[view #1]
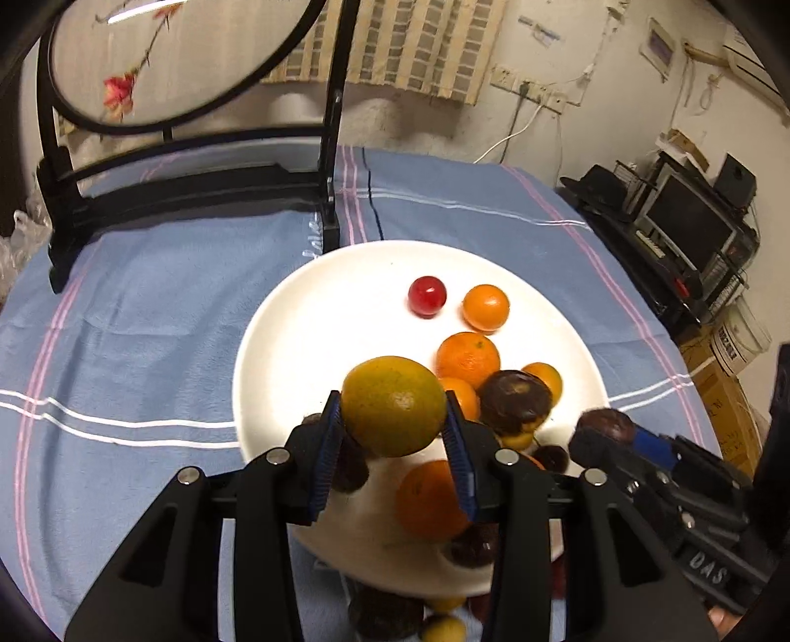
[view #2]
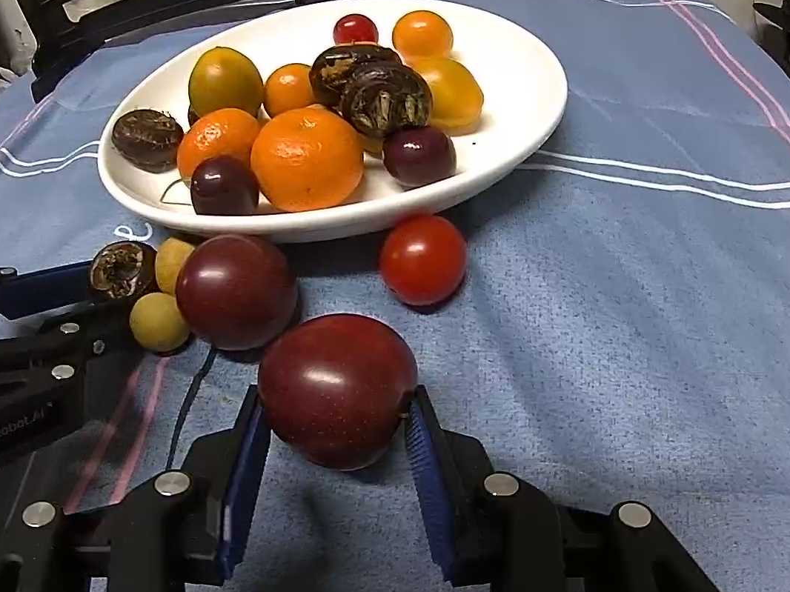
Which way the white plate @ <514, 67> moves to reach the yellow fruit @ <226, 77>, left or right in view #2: left.
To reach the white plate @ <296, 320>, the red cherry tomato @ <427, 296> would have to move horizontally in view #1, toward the left.
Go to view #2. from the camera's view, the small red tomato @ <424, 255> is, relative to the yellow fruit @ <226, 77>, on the right.
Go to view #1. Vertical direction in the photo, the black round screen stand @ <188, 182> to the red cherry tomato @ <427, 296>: down.
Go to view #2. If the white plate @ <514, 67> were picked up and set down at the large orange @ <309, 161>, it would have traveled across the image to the left.
